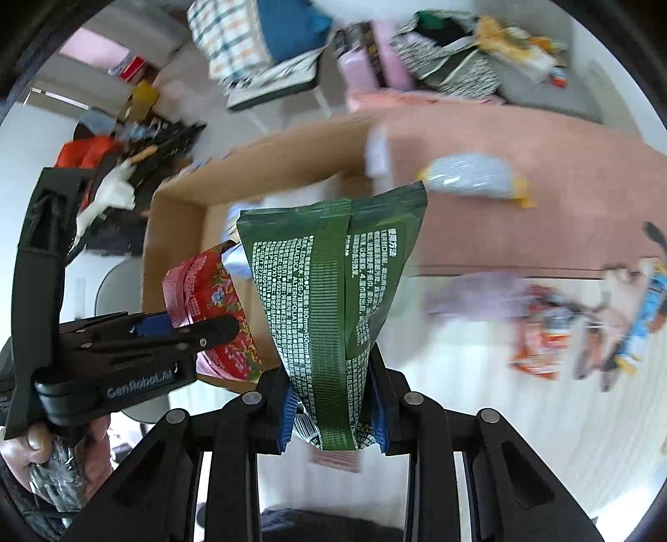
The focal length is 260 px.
**Question:** What distance is there between the spot at [406, 238] and the spot at [318, 246] in cm?
**Answer:** 3.0 cm

**Question:** What distance is there between the spot at [257, 398] and the spot at [408, 206] in cm?
**Answer:** 8.3 cm

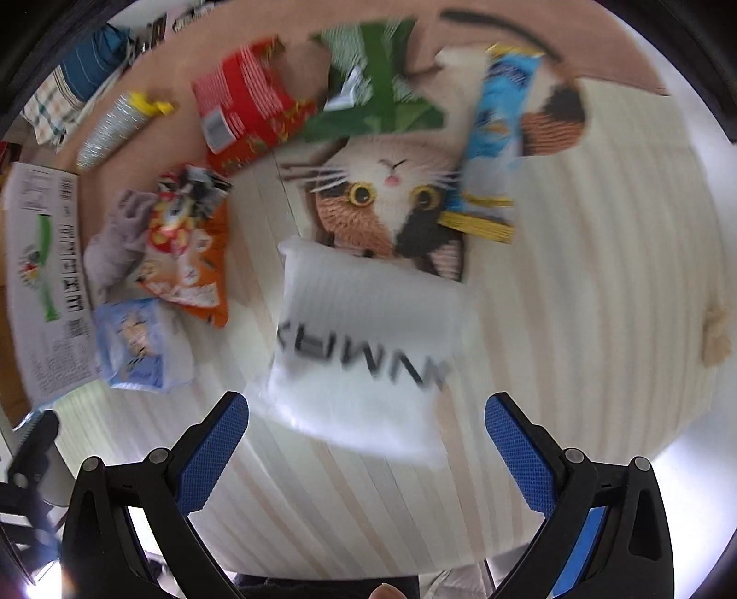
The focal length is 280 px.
**Question:** What distance is there between the spot at [301, 551] and the spot at [247, 327] in cm?
**Answer:** 29.6 cm

**Question:** What distance is there between the spot at [289, 209] and the spot at [197, 355] in cm?
**Answer:** 15.3 cm

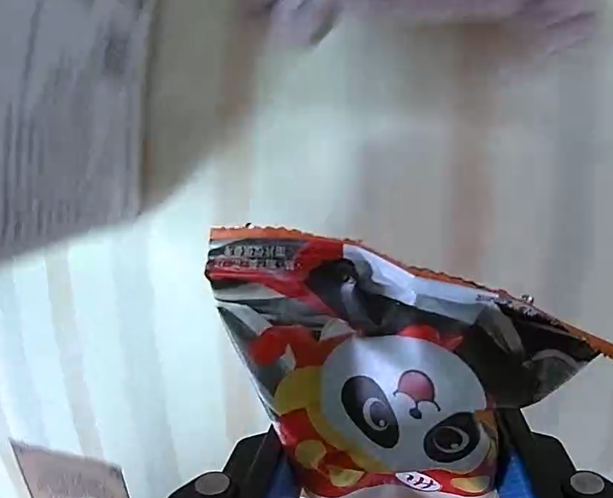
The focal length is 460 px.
**Question:** What distance is there between the spot at [576, 215] and the spot at [204, 349] in cm?
**Answer:** 14.7 cm

**Question:** What distance is there between the spot at [363, 159] and the spot at [549, 360] in cm?
**Answer:** 9.0 cm

